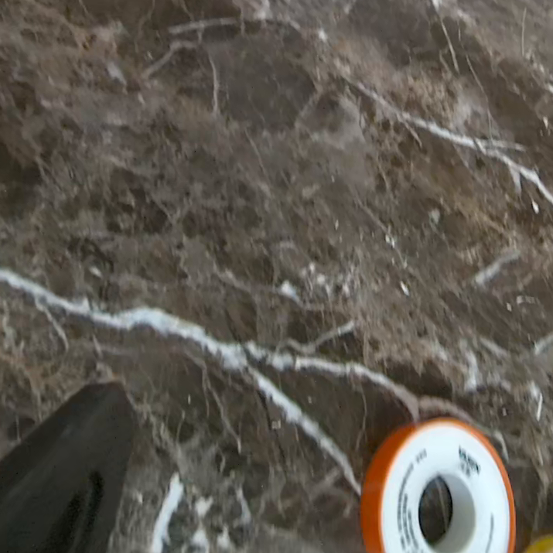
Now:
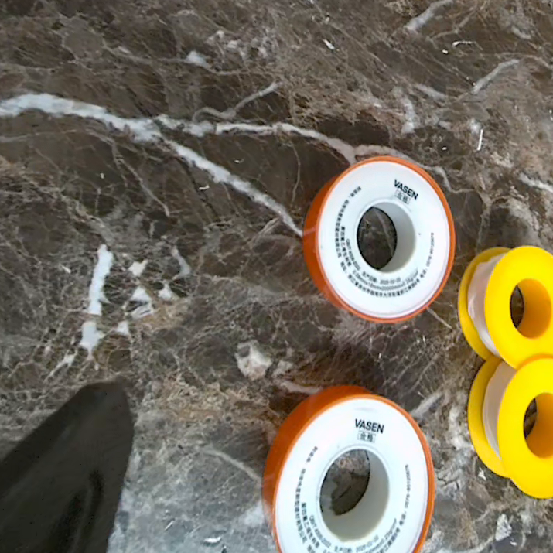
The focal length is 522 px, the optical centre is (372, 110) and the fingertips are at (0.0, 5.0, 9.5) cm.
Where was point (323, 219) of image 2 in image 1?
[388, 483]
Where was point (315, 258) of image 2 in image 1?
[375, 528]
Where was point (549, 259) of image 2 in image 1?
out of view
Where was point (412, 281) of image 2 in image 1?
out of view
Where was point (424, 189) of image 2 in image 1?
[487, 463]
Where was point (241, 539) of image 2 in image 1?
out of view
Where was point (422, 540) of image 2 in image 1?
out of view
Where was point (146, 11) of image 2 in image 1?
[254, 240]
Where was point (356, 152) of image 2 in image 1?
[420, 405]
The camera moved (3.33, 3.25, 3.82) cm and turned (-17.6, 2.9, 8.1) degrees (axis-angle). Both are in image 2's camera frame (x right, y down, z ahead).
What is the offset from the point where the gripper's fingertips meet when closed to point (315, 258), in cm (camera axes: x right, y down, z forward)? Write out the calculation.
Same point in image 1: (375, 528)
Lens distortion: small
With the camera's turn undone = (375, 528) rotated by (17.6, -2.9, -8.1) degrees = (389, 309)
Disparity in x = 389 − 315 = 74 px
Pixels from centre = 389 − 372 = 17 px
Depth = (focal length × move right − pixels from centre × move ahead) ÷ disparity = (522 × 3.33 − 17 × 3.82) ÷ 74 = (1738.26 − 64.94) ÷ 74 = 1673.32 ÷ 74 = 22.6 cm
Right of the camera ≈ -2.5 cm
Down from the camera ≈ 6.0 cm
Offset = (right, down, depth) − fingertips = (-2.5, 6.0, 22.6) − (0.0, 5.0, 9.5) = (-2.5, 1.0, 13.1) cm
Between the fingers? no
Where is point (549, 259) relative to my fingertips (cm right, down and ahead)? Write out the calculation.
Same point in image 1: out of view, so can't triangulate
Estimated depth ≈ 27.7 cm
Right of the camera ≈ 9.4 cm
Down from the camera ≈ 7.4 cm
Offset = (right, down, depth) − fingertips = (9.4, 7.4, 27.7) − (0.0, 5.0, 9.5) = (9.4, 2.4, 18.2) cm
Between the fingers? no
